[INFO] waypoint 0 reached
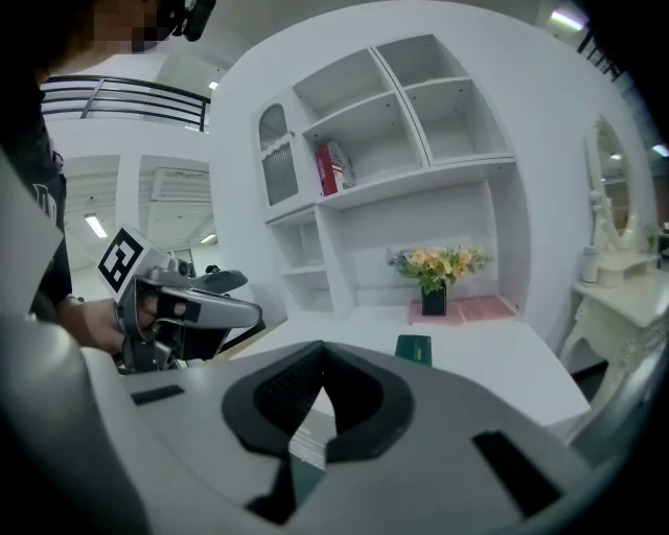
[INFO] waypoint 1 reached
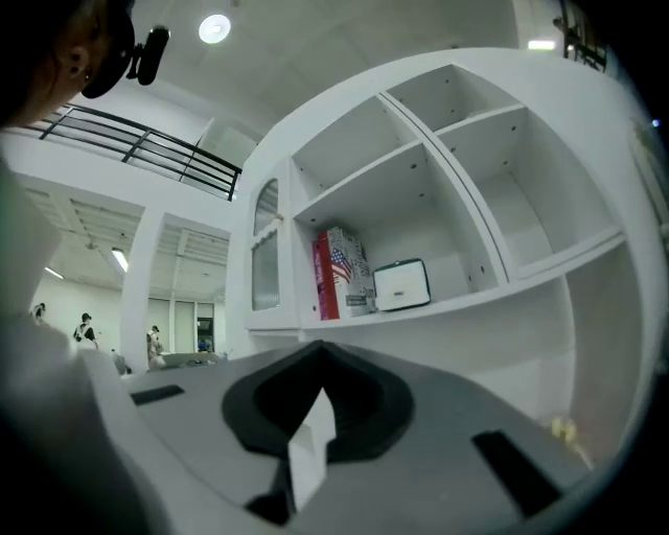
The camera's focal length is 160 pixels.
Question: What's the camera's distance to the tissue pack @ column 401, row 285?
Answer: 9.4 in

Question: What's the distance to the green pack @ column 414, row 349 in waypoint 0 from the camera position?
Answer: 12.2 in

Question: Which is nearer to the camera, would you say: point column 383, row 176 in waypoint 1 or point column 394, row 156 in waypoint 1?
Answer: point column 394, row 156 in waypoint 1

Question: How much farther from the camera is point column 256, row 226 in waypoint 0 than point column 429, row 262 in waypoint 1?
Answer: 27.1 in

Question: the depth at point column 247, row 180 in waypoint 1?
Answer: 67.0 in

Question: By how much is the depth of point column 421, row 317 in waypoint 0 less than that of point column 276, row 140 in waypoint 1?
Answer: 34.4 in

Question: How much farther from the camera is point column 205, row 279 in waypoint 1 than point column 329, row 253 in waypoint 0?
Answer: 105.2 in

